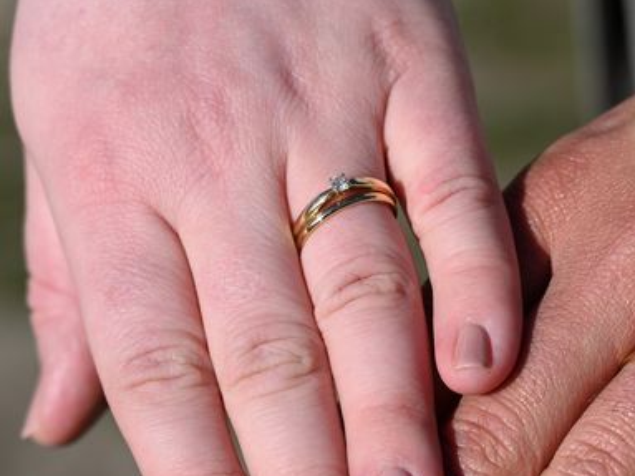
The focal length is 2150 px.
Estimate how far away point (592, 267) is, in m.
0.378
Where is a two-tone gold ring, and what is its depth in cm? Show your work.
Location: (340, 201)
Edge pixels: (292, 228), (385, 183)
Span in the image = sqrt((385 - 292)^2 + (228 - 183)^2) = 103 px
Physical span ≈ 1.9 cm
Depth = focal length * physical span / span in the image = 2150 * 1.9 / 103 = 39.7 cm
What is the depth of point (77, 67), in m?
0.416
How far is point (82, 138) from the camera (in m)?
0.405
